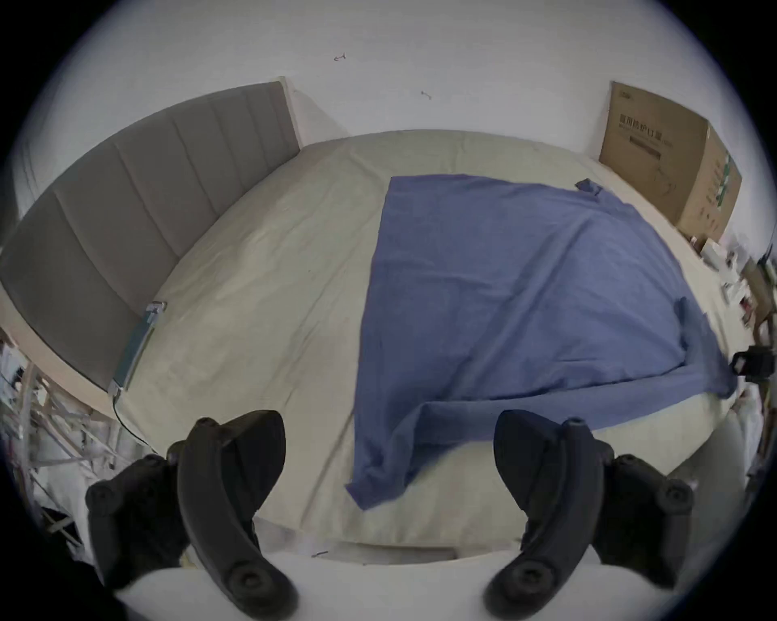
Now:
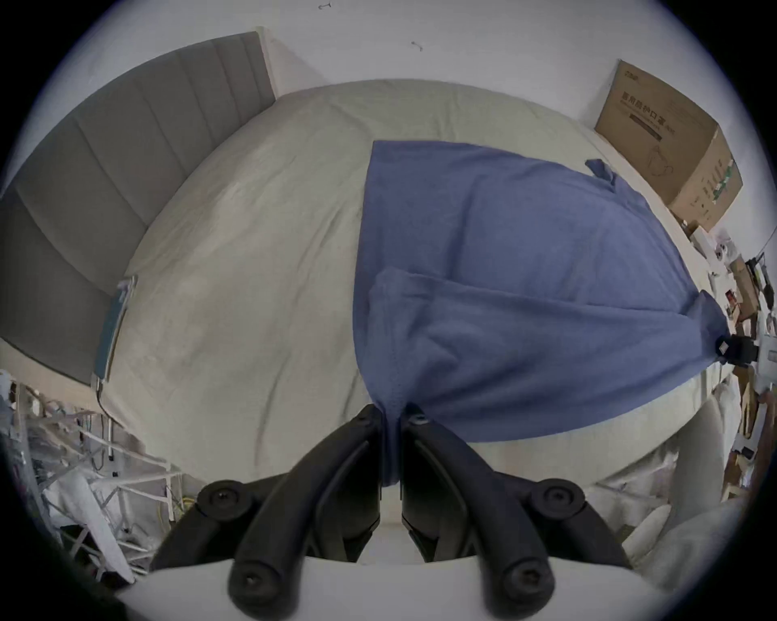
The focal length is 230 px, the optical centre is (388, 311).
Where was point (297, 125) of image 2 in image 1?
[319, 174]
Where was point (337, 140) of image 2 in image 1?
[355, 189]
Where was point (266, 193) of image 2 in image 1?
[290, 237]
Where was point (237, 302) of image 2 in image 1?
[259, 334]
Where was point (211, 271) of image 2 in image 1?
[236, 304]
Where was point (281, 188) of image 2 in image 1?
[304, 233]
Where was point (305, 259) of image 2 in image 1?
[325, 298]
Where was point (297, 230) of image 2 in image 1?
[318, 271]
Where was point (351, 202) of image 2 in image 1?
[368, 246]
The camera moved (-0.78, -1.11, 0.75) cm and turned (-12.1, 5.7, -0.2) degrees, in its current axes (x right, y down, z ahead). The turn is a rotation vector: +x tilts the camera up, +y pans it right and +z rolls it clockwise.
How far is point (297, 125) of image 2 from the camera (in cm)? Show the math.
Match in image 1: (319, 174)
Lens distortion: too large to triangulate
Depth ≈ 36.7 cm
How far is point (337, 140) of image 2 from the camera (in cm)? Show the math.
Match in image 1: (355, 189)
Lens distortion: too large to triangulate
Depth ≈ 30.6 cm
